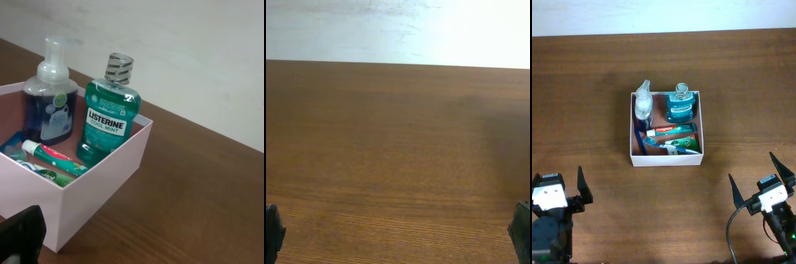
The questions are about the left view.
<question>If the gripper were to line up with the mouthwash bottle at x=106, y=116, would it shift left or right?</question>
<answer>left</answer>
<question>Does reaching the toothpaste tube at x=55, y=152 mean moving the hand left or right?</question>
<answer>left</answer>
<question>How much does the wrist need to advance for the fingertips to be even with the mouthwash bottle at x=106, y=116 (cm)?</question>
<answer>22.9</answer>
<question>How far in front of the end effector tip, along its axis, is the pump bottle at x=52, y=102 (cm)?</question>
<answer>25.7</answer>
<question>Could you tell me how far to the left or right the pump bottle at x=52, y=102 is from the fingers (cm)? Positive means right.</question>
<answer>-15.6</answer>
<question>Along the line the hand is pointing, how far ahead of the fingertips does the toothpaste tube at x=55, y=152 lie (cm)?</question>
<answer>23.0</answer>
